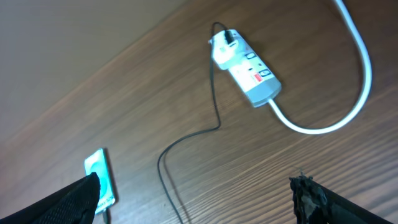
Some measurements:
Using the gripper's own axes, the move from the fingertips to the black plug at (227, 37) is 2.4 inches to the right, 1.5 inches up and 14.6 inches forward.
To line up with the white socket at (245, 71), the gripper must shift right.
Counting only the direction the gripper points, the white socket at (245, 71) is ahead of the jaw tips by 13.4 inches.
